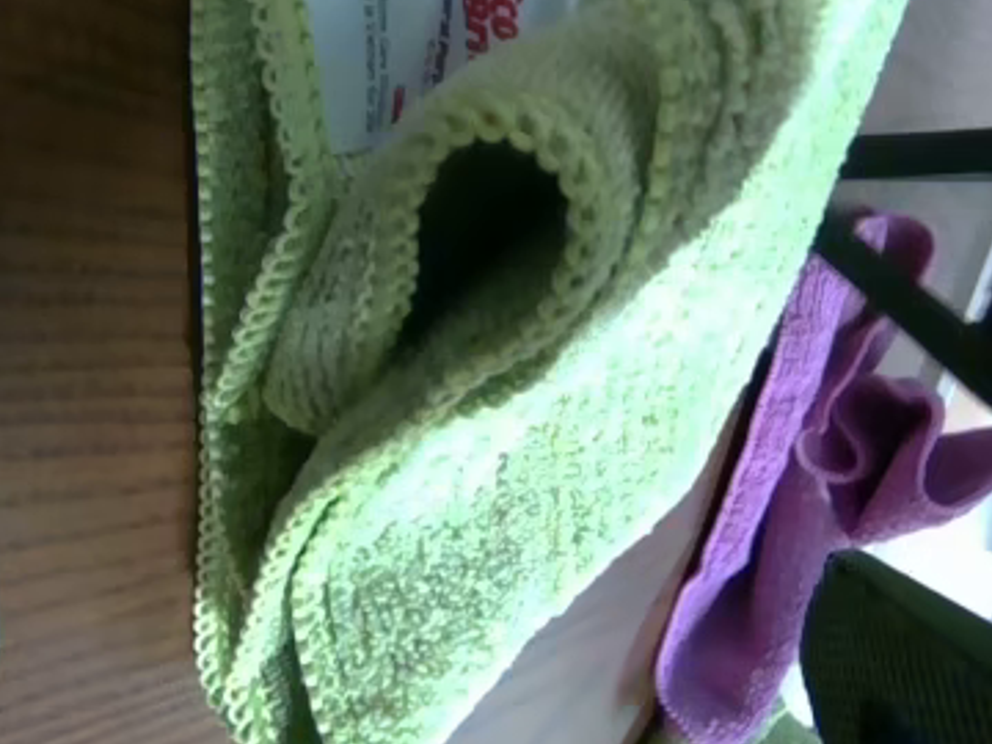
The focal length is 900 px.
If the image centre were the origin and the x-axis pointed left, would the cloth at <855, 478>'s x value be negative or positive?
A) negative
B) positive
A
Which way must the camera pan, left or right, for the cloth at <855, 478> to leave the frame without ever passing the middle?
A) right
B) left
B
